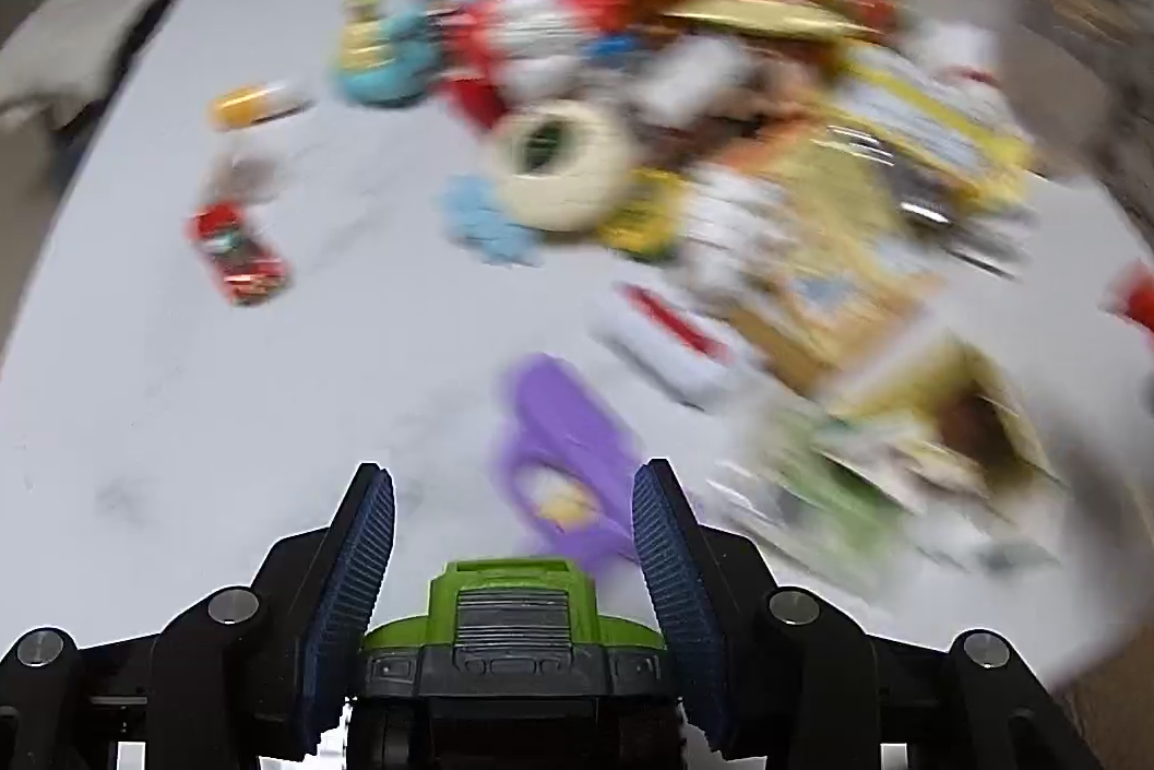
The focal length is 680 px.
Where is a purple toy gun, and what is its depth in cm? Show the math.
Location: (557, 452)
Edge pixels: (517, 510), (620, 421)
Size in pixels = sqrt((620 - 517)**2 + (510 - 421)**2) = 136 px
True size ~ 5.0 cm
Depth = focal length * true size / size in pixels = 680 * 5.0 / 136 = 25.0 cm
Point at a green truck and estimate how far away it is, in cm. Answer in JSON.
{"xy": [513, 622], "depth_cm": 9.4}
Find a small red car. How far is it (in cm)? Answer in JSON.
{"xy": [240, 267], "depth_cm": 30.8}
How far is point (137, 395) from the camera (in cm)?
27.3
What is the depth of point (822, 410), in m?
0.28
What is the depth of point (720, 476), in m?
0.26
